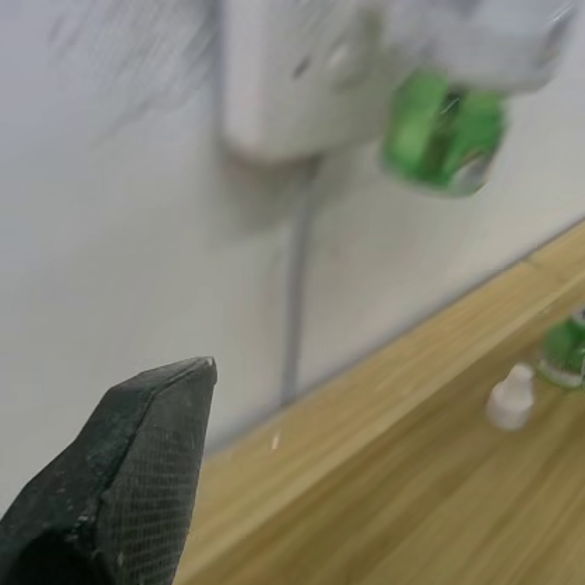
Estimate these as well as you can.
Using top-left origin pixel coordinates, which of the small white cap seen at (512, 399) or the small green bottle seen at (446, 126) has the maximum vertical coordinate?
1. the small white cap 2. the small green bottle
1.
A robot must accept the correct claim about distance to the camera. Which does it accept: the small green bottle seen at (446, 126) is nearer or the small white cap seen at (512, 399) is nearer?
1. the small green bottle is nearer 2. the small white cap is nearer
1.
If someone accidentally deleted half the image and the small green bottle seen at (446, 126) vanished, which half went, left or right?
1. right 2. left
1.
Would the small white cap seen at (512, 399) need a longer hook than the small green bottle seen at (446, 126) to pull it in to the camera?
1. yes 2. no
1.
